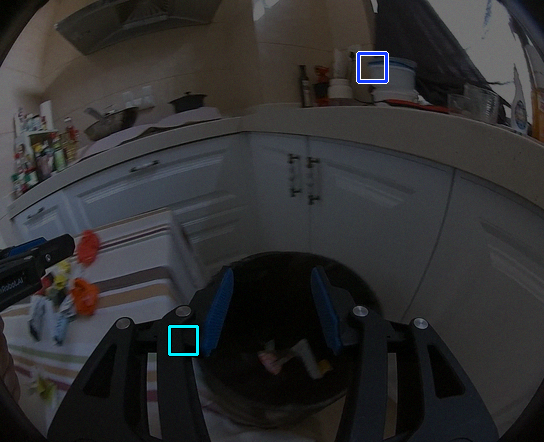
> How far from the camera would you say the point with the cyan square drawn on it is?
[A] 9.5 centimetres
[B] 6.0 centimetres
[B] 6.0 centimetres
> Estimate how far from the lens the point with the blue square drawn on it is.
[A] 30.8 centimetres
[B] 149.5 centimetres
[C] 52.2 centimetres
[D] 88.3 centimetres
[C] 52.2 centimetres
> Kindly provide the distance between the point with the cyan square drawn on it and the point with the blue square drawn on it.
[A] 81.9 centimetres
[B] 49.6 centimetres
[A] 81.9 centimetres
